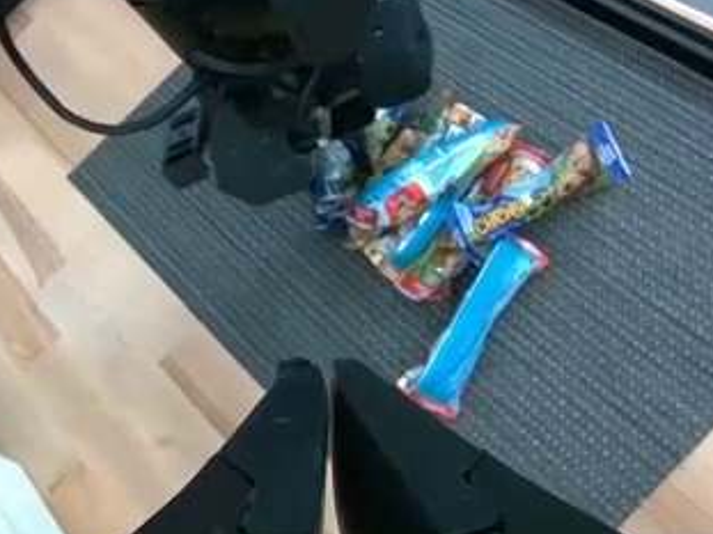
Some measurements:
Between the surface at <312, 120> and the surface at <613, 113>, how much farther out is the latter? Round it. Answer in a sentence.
I'd say 12 cm.
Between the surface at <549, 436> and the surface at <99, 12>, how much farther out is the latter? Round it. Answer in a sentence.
I'd say 23 cm.
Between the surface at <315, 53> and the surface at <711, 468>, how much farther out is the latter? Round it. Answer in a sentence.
I'd say 9 cm.
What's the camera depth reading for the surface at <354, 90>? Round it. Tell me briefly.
Approximately 43 cm.
